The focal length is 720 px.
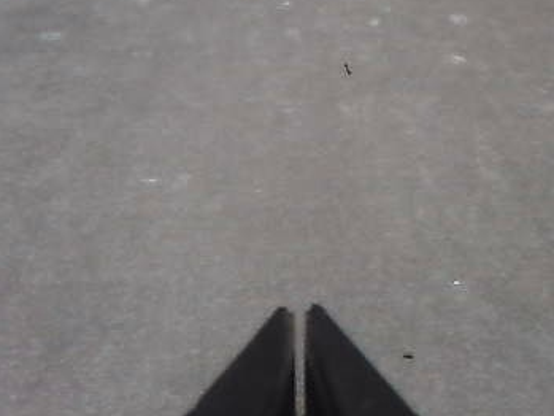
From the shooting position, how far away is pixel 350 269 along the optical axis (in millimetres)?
311

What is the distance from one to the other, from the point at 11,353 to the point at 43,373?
0.018 metres

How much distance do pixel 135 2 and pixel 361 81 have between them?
0.718ft

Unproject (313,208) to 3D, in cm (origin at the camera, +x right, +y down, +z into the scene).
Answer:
(1.7, 0.0, 34.4)

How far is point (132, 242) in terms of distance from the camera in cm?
32.7

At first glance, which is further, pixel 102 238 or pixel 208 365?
pixel 102 238

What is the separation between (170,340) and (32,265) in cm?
7.8

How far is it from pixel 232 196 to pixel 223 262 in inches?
1.92

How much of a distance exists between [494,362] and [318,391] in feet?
0.614

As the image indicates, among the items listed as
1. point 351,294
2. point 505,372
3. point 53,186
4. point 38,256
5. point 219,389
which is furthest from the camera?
point 53,186

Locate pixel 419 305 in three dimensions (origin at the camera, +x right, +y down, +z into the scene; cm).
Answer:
(5.8, 3.9, 29.2)

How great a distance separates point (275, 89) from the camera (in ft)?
1.453

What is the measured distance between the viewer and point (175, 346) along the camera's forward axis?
0.913 feet

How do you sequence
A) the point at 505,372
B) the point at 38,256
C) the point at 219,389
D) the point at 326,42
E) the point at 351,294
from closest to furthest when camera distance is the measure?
the point at 219,389 < the point at 505,372 < the point at 351,294 < the point at 38,256 < the point at 326,42

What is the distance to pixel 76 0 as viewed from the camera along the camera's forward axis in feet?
1.874

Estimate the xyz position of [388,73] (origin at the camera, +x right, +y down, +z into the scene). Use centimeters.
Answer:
(7.2, -8.7, 45.9)

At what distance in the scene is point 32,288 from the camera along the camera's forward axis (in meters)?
0.305

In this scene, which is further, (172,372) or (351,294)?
(351,294)

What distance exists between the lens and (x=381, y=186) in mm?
358

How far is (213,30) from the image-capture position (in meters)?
0.518

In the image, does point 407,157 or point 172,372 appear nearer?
point 172,372

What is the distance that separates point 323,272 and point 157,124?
0.153 meters

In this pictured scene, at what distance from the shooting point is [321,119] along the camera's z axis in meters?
0.413
